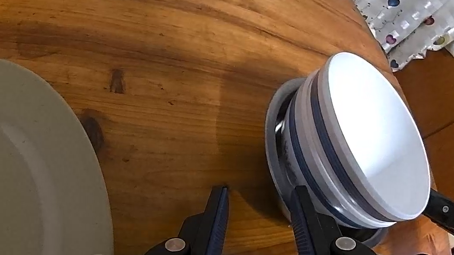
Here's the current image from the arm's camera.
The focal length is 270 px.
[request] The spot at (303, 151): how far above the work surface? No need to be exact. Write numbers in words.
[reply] Fifty-seven millimetres
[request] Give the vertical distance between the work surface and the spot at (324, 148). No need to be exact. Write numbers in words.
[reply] Sixty-eight millimetres
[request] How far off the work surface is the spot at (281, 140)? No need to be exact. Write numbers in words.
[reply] Forty-five millimetres
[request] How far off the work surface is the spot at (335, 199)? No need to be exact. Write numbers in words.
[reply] Fifty-nine millimetres
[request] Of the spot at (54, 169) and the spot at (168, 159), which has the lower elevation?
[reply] The spot at (168, 159)
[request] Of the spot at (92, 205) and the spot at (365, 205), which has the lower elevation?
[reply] The spot at (92, 205)
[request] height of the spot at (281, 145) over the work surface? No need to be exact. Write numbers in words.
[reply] Forty-four millimetres
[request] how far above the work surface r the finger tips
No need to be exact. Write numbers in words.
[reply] Thirty-four millimetres
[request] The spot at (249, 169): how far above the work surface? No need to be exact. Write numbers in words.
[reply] Zero millimetres
